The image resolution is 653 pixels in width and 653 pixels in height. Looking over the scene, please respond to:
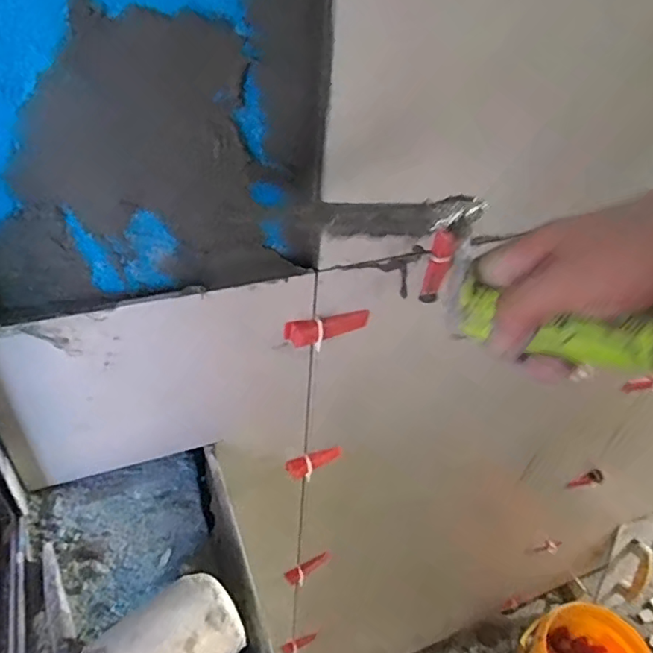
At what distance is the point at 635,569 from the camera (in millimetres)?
1404

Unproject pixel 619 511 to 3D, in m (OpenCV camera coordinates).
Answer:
(0.815, 0.516, 1.513)

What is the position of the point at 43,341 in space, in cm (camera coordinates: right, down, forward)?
(-21.7, 1.2, 41.6)

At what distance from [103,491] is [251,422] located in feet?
0.52

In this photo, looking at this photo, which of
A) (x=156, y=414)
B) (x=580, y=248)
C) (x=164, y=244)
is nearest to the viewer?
(x=580, y=248)

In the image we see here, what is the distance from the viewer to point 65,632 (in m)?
0.42

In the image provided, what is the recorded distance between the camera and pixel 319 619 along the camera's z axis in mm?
1347

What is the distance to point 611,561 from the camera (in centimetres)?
142.7

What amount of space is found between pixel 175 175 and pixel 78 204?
71 mm

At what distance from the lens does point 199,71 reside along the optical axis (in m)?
0.36

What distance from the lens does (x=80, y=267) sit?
414 millimetres

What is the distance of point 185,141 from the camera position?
0.39 metres

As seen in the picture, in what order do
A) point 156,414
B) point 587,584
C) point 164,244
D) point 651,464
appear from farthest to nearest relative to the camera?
1. point 651,464
2. point 587,584
3. point 156,414
4. point 164,244

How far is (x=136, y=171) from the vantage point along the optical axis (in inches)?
15.30

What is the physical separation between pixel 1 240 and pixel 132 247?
8.7 cm

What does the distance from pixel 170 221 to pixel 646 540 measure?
1483 millimetres

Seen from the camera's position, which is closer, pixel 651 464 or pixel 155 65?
pixel 155 65

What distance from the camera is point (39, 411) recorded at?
457 mm

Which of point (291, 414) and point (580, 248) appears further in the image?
point (291, 414)

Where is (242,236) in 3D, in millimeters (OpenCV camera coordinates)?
(-69, -74, 446)

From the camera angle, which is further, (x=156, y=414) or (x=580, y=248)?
(x=156, y=414)

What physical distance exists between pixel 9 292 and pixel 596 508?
1.54 meters

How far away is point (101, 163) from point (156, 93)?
0.203 feet
